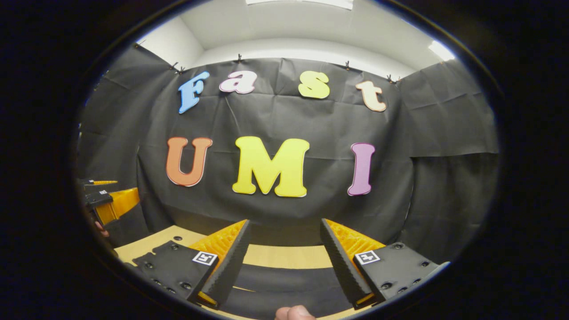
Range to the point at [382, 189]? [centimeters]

About 76.0 cm

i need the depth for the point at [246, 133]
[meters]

About 0.750 m

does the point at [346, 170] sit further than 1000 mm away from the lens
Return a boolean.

False

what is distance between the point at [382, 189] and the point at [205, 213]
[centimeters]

About 107.8 cm

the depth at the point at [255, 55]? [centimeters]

About 96.5 cm

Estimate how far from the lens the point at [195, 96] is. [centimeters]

About 78.2 cm

